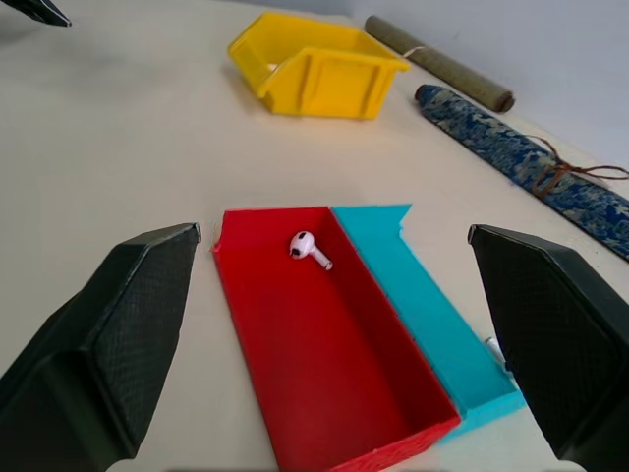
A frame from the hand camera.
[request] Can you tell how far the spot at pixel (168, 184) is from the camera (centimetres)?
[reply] 30.0 cm
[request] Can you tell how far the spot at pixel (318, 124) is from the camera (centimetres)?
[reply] 45.6 cm
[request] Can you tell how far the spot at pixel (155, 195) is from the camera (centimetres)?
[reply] 28.7 cm
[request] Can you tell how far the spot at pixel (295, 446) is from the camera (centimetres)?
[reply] 17.8 cm
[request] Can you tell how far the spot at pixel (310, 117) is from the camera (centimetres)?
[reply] 46.4 cm
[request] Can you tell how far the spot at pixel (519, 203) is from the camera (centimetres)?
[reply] 45.1 cm
